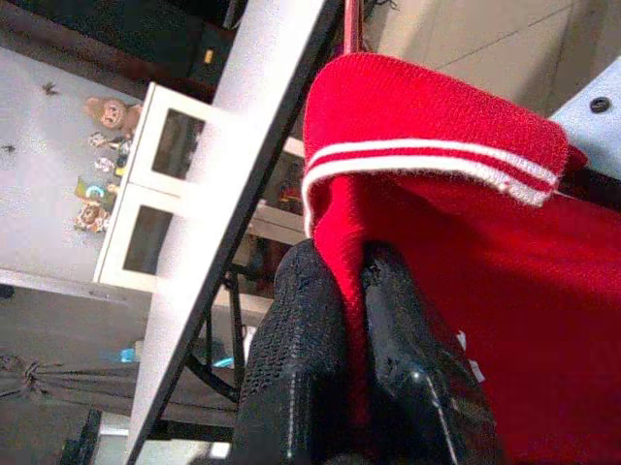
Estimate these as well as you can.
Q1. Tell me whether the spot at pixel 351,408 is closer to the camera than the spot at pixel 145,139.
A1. yes

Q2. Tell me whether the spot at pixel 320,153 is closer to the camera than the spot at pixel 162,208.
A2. yes

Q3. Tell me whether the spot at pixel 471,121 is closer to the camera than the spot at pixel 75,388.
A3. yes

